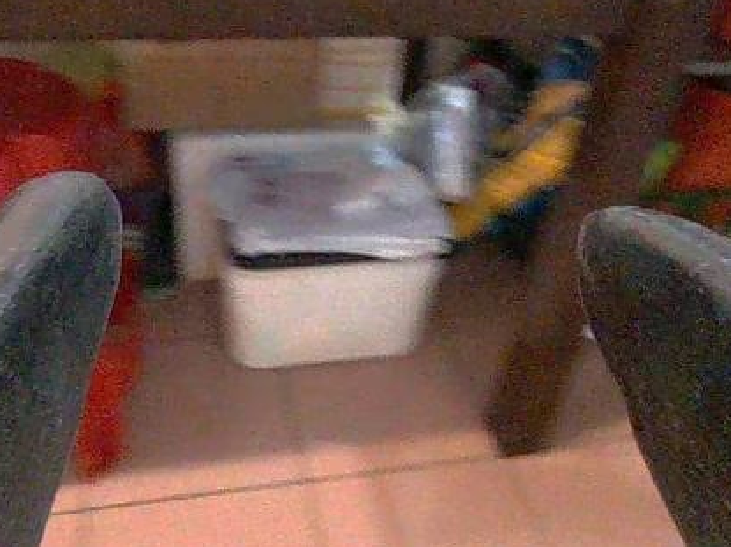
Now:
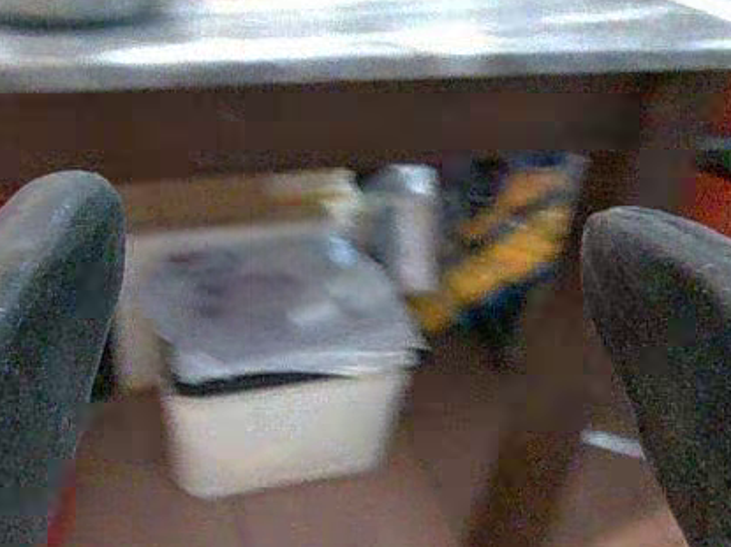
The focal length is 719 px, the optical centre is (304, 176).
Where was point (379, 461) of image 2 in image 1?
[413, 344]
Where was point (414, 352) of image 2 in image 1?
[446, 242]
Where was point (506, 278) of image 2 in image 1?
[534, 183]
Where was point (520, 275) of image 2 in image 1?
[547, 180]
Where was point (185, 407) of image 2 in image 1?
[242, 278]
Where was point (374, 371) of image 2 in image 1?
[409, 256]
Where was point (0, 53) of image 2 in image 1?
out of view
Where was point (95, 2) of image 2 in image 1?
out of view
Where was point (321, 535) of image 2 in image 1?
[357, 403]
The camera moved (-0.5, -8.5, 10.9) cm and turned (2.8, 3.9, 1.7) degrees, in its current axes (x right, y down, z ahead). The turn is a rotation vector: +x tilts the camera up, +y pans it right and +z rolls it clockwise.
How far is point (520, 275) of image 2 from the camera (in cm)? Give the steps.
In image 1: (547, 180)
Lens distortion: small
Corrected for the turn = (547, 180) rotated by (-2.8, -3.9, -1.7) degrees = (494, 208)
Disparity in y = 208 - 275 = -67 px
Pixels from centre = 208 - 176 = 32 px
Depth = (focal length · move down - pixels from centre · move ahead) / disparity = (719 · (-8.5) - 32 · 10.9) / (-67) = (-6111.5 - 348.8) / (-67) = -6460.3 / (-67) = 96.4 cm
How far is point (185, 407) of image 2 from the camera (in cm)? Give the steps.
In image 1: (242, 278)
Lens distortion: small
Corrected for the turn = (242, 278) rotated by (-2.8, -3.9, -1.7) degrees = (195, 318)
Disparity in y = 318 - 407 = -89 px
Pixels from centre = 318 - 176 = 142 px
Depth = (focal length · move down - pixels from centre · move ahead) / disparity = (719 · (-8.5) - 142 · 10.9) / (-89) = (-6111.5 - 1547.8) / (-89) = -7659.3 / (-89) = 86.1 cm
